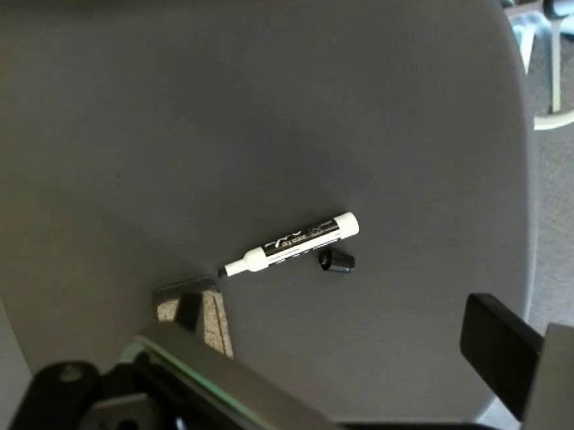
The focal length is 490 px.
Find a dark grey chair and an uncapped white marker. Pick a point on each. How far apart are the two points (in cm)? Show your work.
Dark grey chair: pixel (241, 133), depth ~ 35.5 cm
Uncapped white marker: pixel (291, 247), depth ~ 38.7 cm
Offset across the image ~ 9.3 cm
Depth offset = 38.7 - 35.5 = 3.2 cm
Straight-line distance = sqrt(offset across the image**2 + depth offset**2) = sqrt(9.3**2 + 3.2**2) = 9.8 cm
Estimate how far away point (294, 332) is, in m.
0.42
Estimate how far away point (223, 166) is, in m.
0.36
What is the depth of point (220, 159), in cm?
35.6
